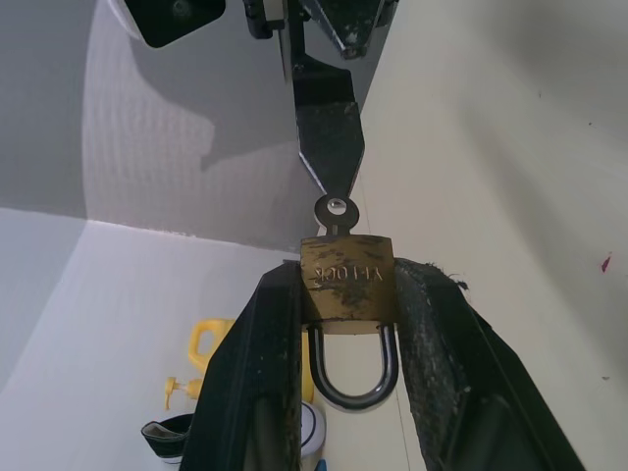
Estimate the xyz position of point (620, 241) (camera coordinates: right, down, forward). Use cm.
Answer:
(13.1, 0.2, 16.3)

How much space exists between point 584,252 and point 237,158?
65.0cm

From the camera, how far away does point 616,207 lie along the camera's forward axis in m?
0.167

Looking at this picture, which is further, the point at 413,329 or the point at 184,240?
the point at 184,240

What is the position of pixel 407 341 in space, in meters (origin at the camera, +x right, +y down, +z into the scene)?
(0.020, 0.023, 0.085)

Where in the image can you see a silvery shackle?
(350, 377)

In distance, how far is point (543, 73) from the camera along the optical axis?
0.227 metres

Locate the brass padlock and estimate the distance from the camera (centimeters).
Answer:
(345, 285), 9.2 centimeters

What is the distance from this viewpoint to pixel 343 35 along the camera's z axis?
0.093 m

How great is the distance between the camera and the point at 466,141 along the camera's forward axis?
30.1cm

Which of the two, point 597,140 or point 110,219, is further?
point 110,219

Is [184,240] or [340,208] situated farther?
[184,240]

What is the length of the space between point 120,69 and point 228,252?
44.0 cm

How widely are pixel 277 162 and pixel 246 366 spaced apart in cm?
71.7

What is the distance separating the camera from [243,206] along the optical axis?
84.0 cm

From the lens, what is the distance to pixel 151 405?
65.2 centimetres

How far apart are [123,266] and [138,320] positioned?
0.438 ft

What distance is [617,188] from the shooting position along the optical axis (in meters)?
0.169

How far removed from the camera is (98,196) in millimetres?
809
